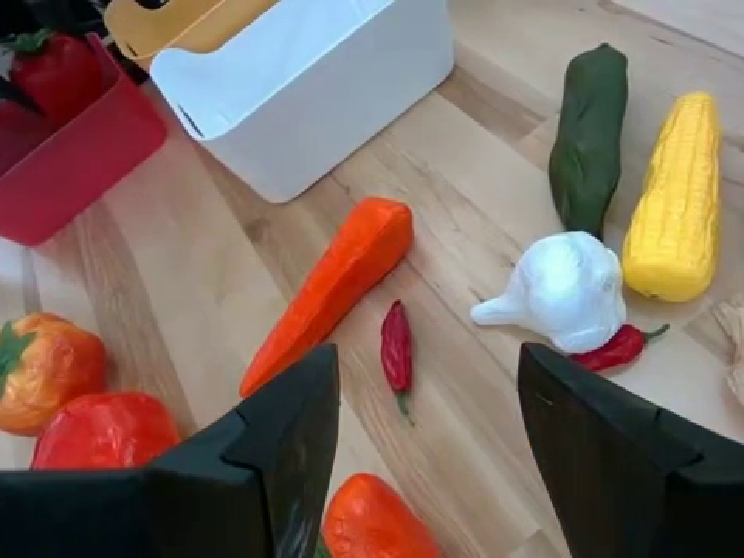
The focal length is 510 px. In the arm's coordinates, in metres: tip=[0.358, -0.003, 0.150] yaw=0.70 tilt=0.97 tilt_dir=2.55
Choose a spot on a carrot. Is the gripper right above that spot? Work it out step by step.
Carrot: at (330, 287)
Where the gripper would land: (529, 488)
Gap right in the picture: about -0.093 m
Gap up in the picture: about 0.111 m
Picture right, in the arm's axes = (cos(yaw), sin(yaw)) = (cos(0.70), sin(0.70)) = (0.765, 0.644)
Picture up, in the arm's axes = (-sin(yaw), cos(yaw)) = (-0.644, 0.765)
Move = gap right * picture right + gap up * picture up = -0.093 * (0.765, 0.644) + 0.111 * (-0.644, 0.765) = (-0.143, 0.025) m
New position = tip + move = (0.358, -0.003) + (-0.143, 0.025) = (0.215, 0.022) m
Length of the move = sqrt((-0.143)^2 + 0.025^2) = 0.145 m
Lined up (within 0.02 m)? 0.145 >= 0.02, so no
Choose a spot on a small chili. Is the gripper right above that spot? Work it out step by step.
Small chili: at (399, 344)
Where the gripper would land: (529, 488)
Gap right in the picture: about -0.056 m
Gap up in the picture: about 0.075 m
Picture right, in the arm's axes = (cos(yaw), sin(yaw)) = (cos(0.70), sin(0.70)) = (0.765, 0.644)
Picture up, in the arm's axes = (-sin(yaw), cos(yaw)) = (-0.644, 0.765)
Move = gap right * picture right + gap up * picture up = -0.056 * (0.765, 0.644) + 0.075 * (-0.644, 0.765) = (-0.091, 0.021) m
New position = tip + move = (0.358, -0.003) + (-0.091, 0.021) = (0.267, 0.018) m
Length of the move = sqrt((-0.091)^2 + 0.021^2) = 0.093 m
Lined up (within 0.02 m)? 0.093 >= 0.02, so no
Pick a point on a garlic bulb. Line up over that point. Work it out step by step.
Garlic bulb: at (561, 292)
Where the gripper would land: (529, 488)
Gap right in the picture: about 0.031 m
Gap up in the picture: about 0.068 m
Picture right, in the arm's axes = (cos(yaw), sin(yaw)) = (cos(0.70), sin(0.70)) = (0.765, 0.644)
Picture up, in the arm's axes = (-sin(yaw), cos(yaw)) = (-0.644, 0.765)
Move = gap right * picture right + gap up * picture up = 0.031 * (0.765, 0.644) + 0.068 * (-0.644, 0.765) = (-0.020, 0.072) m
New position = tip + move = (0.358, -0.003) + (-0.020, 0.072) = (0.338, 0.069) m
Length of the move = sqrt((-0.020)^2 + 0.072^2) = 0.075 m
Already lined up (within 0.02 m)? 0.075 >= 0.02, so no
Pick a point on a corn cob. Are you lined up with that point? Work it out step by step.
Corn cob: at (673, 192)
Where the gripper would land: (529, 488)
Gap right in the picture: about 0.089 m
Gap up in the picture: about 0.118 m
Picture right, in the arm's axes = (cos(yaw), sin(yaw)) = (cos(0.70), sin(0.70)) = (0.765, 0.644)
Picture up, in the arm's axes = (-sin(yaw), cos(yaw)) = (-0.644, 0.765)
Move = gap right * picture right + gap up * picture up = 0.089 * (0.765, 0.644) + 0.118 * (-0.644, 0.765) = (-0.008, 0.148) m
New position = tip + move = (0.358, -0.003) + (-0.008, 0.148) = (0.350, 0.145) m
Length of the move = sqrt((-0.008)^2 + 0.148^2) = 0.148 m
Lined up (within 0.02 m)? 0.148 >= 0.02, so no
